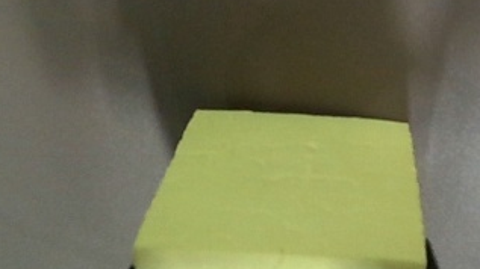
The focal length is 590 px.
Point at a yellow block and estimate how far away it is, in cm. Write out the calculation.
Location: (280, 266)
Edges: (135, 265), (424, 265)
Span in the image = 424 - 135 = 289 px
Real span ≈ 5.9 cm
Depth = focal length * real span / span in the image = 590 * 5.9 / 289 = 12.0 cm
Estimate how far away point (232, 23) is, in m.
0.17
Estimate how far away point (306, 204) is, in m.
0.13
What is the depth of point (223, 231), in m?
0.12
